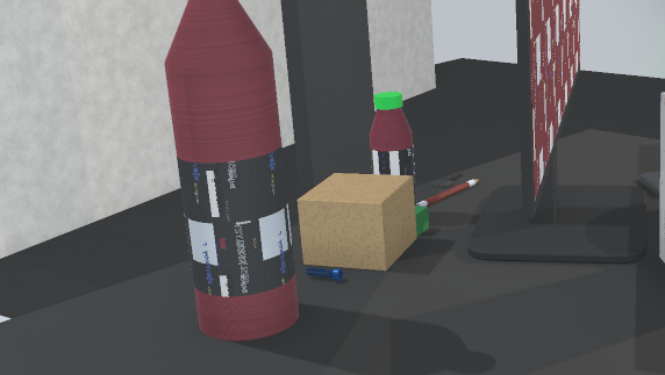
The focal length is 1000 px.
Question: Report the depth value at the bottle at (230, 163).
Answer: 79.0 cm.

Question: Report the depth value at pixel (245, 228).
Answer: 80.7 cm.

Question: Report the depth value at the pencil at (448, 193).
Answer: 116.2 cm.

